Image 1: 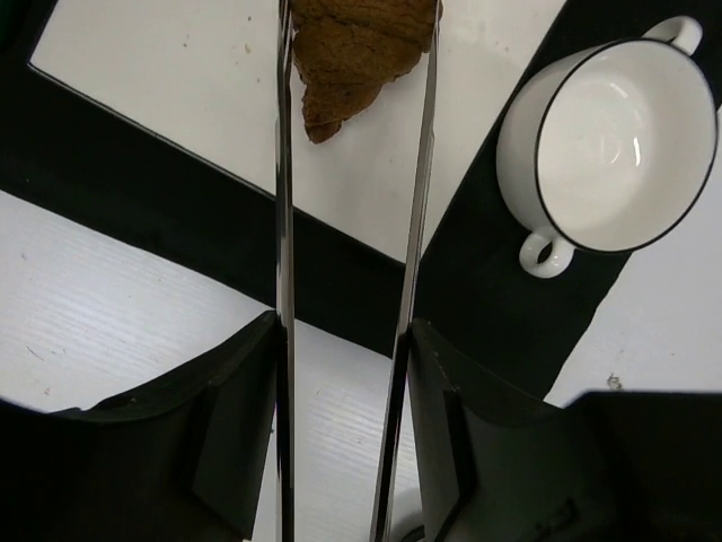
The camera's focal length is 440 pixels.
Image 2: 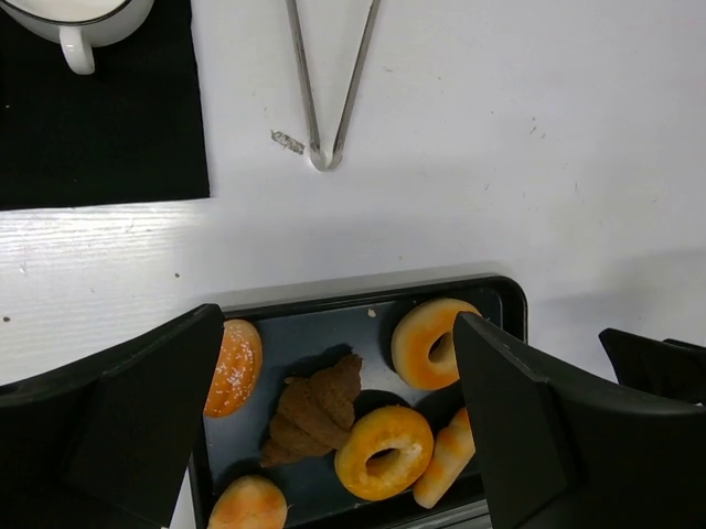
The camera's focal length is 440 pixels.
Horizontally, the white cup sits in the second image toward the left.
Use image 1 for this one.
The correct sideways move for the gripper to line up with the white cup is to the right.
